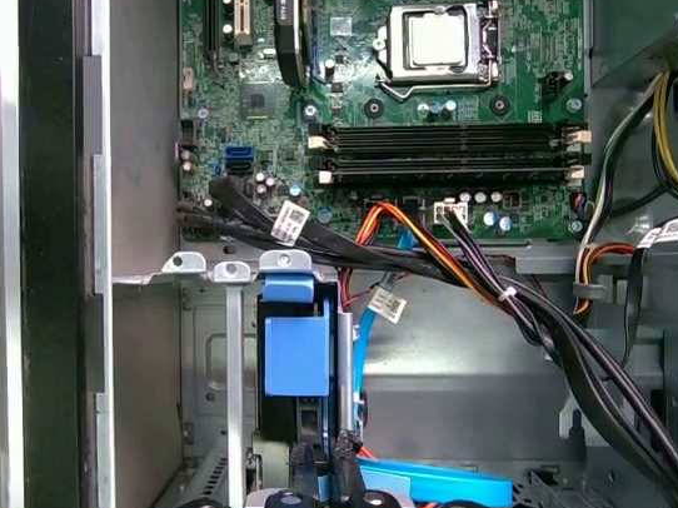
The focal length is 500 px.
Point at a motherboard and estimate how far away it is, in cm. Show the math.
Pixel: (422, 88)
Edges: (180, 104), (584, 104)
Size in pixels = 584 - 180 = 404 px
Physical size ~ 24.3 cm
Distance = focal length * physical size / size in pixels = 500 * 24.3 / 404 = 30.1 cm
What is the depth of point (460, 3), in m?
0.294
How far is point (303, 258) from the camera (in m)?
0.162
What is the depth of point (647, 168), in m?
0.296
